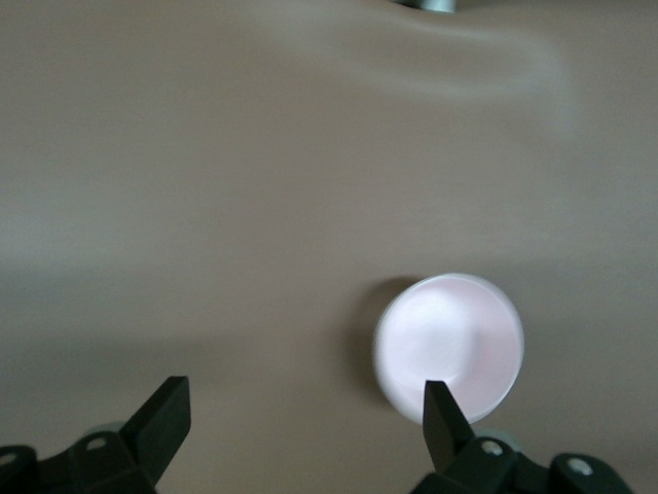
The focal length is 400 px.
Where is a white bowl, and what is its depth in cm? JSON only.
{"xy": [450, 329], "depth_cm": 35.5}
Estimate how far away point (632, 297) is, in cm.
39.6
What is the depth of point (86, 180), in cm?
33.4
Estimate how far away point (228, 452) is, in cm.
34.2
